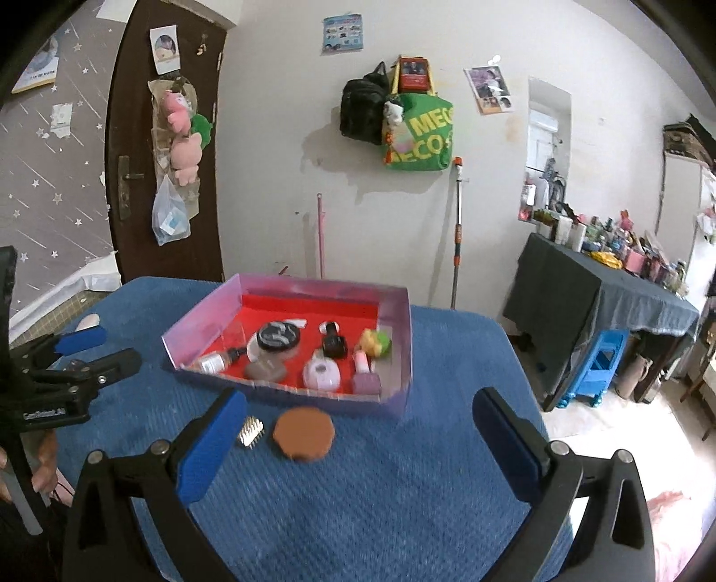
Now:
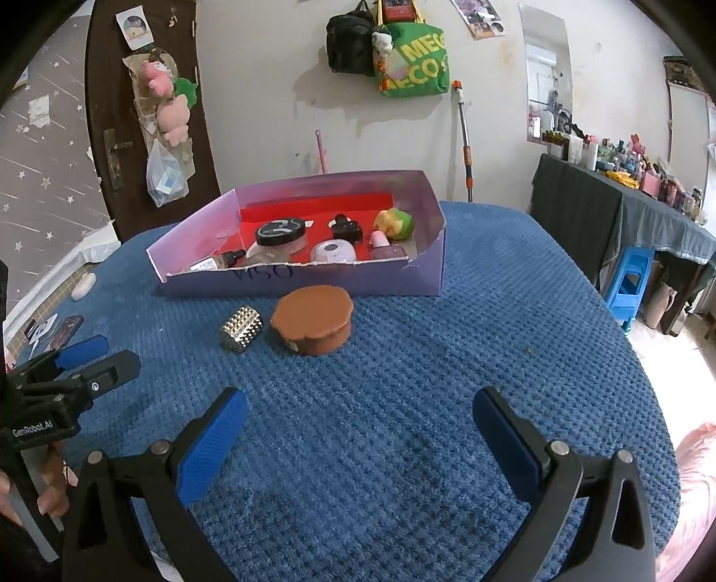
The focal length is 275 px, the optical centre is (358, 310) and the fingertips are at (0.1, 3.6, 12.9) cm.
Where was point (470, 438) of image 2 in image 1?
[404, 529]
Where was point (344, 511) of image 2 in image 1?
[320, 566]
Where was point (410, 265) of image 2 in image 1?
[381, 405]
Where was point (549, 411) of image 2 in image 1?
[464, 518]
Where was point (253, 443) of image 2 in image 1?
[260, 520]
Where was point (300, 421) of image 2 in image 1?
[292, 508]
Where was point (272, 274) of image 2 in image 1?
[273, 392]
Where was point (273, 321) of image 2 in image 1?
[274, 435]
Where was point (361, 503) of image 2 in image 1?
[331, 562]
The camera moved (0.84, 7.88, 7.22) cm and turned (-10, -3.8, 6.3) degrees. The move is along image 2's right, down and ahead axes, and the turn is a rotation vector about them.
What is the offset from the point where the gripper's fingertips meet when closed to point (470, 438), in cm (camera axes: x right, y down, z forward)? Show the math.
Same point in image 1: (404, 529)
Lens distortion: too large to triangulate
Estimated depth: about 13.3 cm
Right of the camera: about 6.3 cm
Down from the camera: about 7.1 cm
Offset = (right, down, depth) - fingertips = (6.3, 7.1, 13.3) - (0.1, 3.6, 12.9) = (6.2, 3.5, 0.4) cm
Between the fingers? no
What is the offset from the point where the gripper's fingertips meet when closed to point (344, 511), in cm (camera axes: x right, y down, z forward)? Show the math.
Same point in image 1: (320, 566)
Lens distortion: too large to triangulate
Estimated depth: about 11.0 cm
Right of the camera: about -0.7 cm
Down from the camera: about 10.0 cm
Offset = (right, down, depth) - fingertips = (-0.7, 10.0, 11.0) - (0.1, 3.6, 12.9) = (-0.8, 6.4, -1.9) cm
Between the fingers? no
